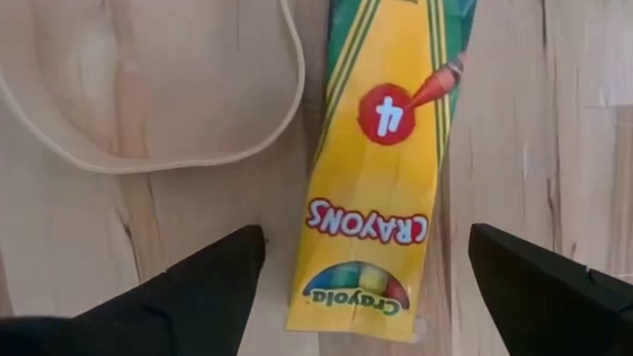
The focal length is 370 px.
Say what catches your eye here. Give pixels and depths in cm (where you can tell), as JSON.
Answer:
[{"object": "yellow crayon box", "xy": [379, 153], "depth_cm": 8.6}, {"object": "tan band", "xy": [139, 73]}]

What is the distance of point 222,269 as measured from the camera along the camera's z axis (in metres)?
0.079

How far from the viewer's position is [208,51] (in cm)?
10.2

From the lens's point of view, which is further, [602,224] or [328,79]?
[602,224]

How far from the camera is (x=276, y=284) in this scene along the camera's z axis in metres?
0.112

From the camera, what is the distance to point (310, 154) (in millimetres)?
106

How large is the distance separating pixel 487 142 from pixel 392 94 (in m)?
0.042

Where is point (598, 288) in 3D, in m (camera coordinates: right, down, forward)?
(0.052, 0.020, 0.064)

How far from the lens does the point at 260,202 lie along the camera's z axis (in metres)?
0.108

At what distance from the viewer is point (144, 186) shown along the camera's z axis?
106 mm

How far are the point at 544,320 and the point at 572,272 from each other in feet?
0.038

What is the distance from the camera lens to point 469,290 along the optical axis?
0.115 meters

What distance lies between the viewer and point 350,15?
3.29 inches

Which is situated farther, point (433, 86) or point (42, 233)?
point (42, 233)

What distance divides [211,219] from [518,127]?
0.096 m

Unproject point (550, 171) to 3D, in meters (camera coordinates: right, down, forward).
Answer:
(0.073, -0.002, 0.110)

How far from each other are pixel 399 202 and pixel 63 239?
0.314ft
